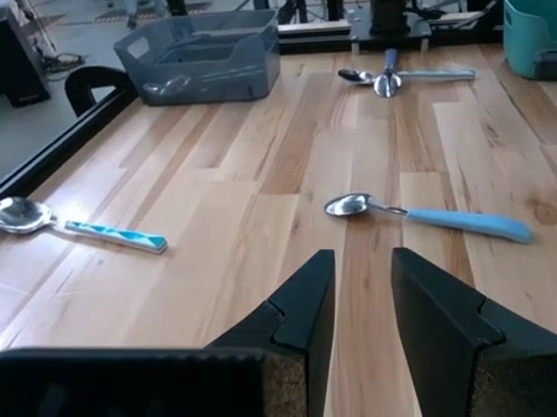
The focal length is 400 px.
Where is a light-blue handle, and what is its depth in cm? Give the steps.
Location: (503, 226)
Edge pixels: (416, 209), (530, 233)
Size in the image = √((530 - 416)² + (233 - 209)²) = 116 px
Actual size ≈ 8.2 cm
Distance = focal length · actual size / size in the image = 400 · 8.2 / 116 = 28.3 cm
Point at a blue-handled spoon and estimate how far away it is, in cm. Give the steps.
Location: (348, 205)
Edge pixels: (329, 202), (530, 230)
Size in the image = √((530 - 329)² + (230 - 202)²) = 203 px
Actual size ≈ 15.4 cm
Distance = focal length · actual size / size in the image = 400 · 15.4 / 203 = 30.3 cm
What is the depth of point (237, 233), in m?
0.324
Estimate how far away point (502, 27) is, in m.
0.604
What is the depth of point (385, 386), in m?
0.214
